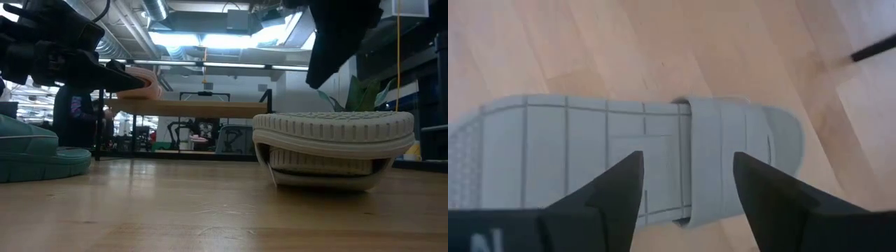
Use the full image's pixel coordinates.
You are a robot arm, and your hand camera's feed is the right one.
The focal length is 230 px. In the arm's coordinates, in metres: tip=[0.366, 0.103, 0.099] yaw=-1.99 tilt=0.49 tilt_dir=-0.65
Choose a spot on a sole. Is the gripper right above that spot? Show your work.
Sole: at (581, 154)
Spot straight below the gripper: (677, 160)
Offset right in the picture ≈ -0.064 m
Offset up in the picture ≈ 0.004 m
Picture right, in the arm's axes = (cos(yaw), sin(yaw)) = (cos(-1.99), sin(-1.99)) = (-0.407, -0.913)
Picture up, in the arm's axes = (-sin(yaw), cos(yaw)) = (0.913, -0.407)
Move = offset right * picture right + offset up * picture up = -0.064 * (-0.407, -0.913) + 0.004 * (0.913, -0.407) = (0.030, 0.057) m
New position = tip + move = (0.366, 0.103) + (0.030, 0.057) = (0.396, 0.160) m
Length of the move = sqrt(0.030^2 + 0.057^2) = 0.064 m
Lined up (within 0.02 m)? 0.064 >= 0.02, so no
